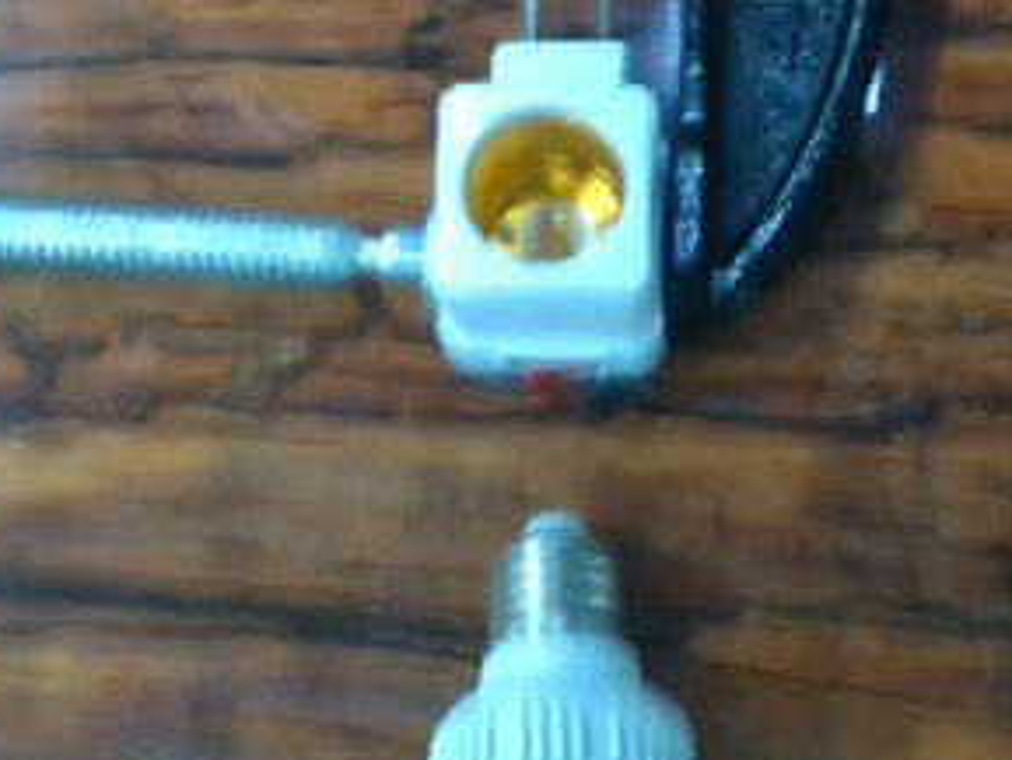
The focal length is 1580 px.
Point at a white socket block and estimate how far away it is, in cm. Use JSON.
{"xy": [534, 316], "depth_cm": 28.5}
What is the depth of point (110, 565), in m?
0.324
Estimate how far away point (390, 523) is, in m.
0.321
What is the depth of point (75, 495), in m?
0.326
